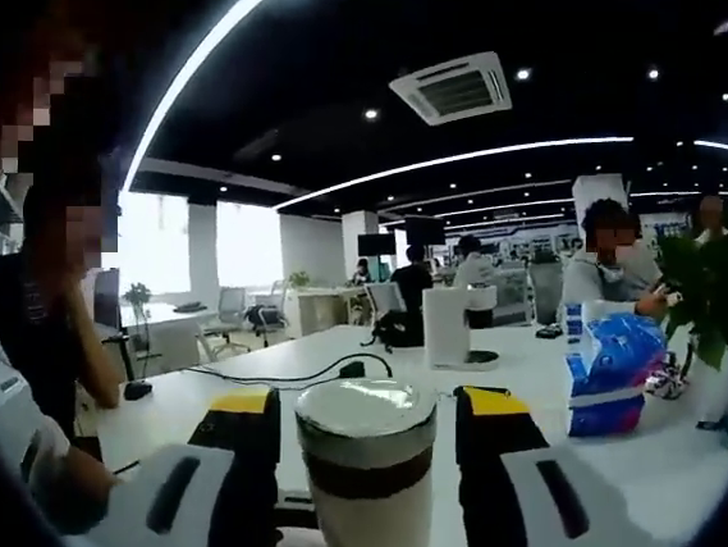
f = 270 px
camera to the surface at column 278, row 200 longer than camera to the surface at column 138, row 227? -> yes
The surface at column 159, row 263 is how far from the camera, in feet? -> 11.9 ft
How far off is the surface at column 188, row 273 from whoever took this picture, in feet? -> 13.5 ft
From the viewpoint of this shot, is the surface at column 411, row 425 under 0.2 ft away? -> no
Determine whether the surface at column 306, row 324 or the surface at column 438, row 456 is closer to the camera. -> the surface at column 438, row 456
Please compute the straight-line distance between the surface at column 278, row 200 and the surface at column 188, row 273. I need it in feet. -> 8.3 ft
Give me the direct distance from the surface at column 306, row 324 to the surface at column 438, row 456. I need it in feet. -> 12.4 ft
